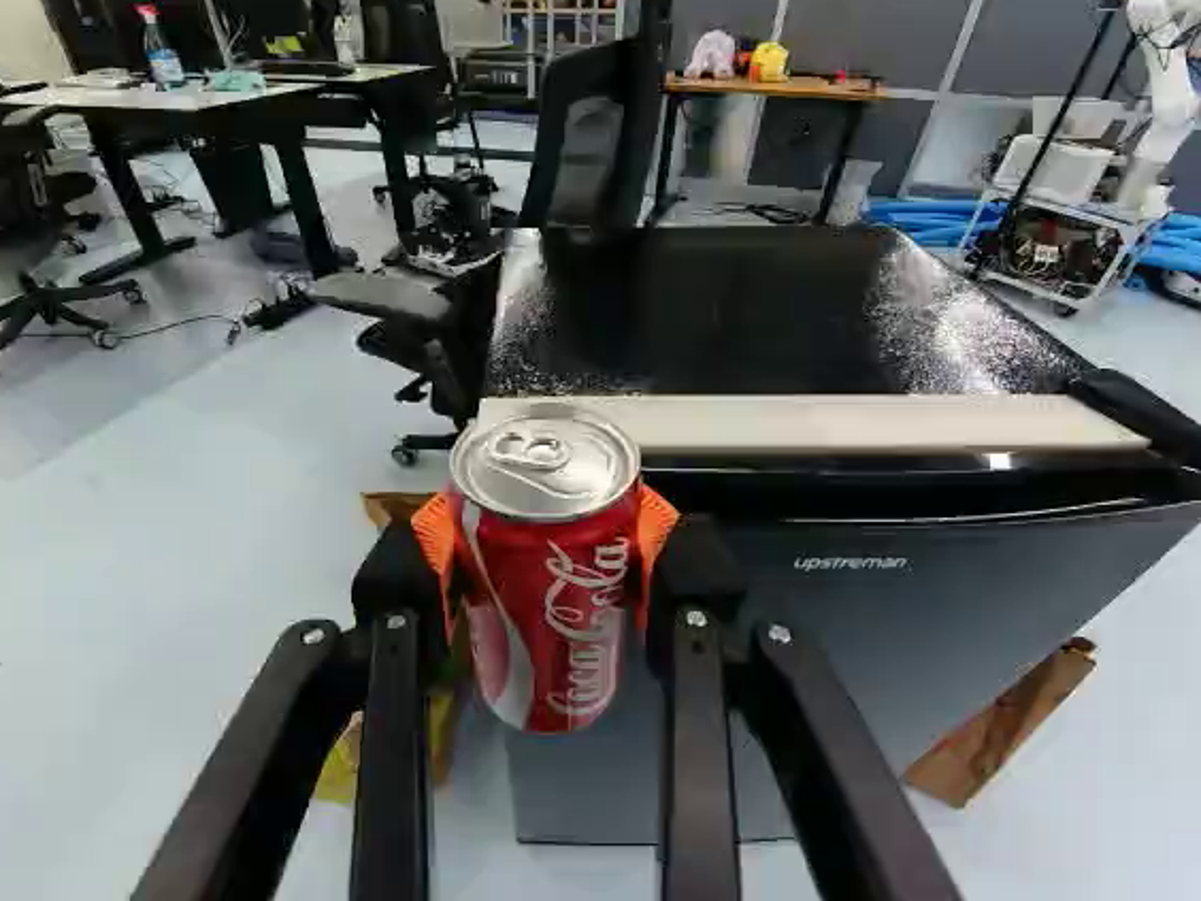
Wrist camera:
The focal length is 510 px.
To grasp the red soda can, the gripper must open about 48 mm.
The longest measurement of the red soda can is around 115 mm.
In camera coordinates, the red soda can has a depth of 142 mm.
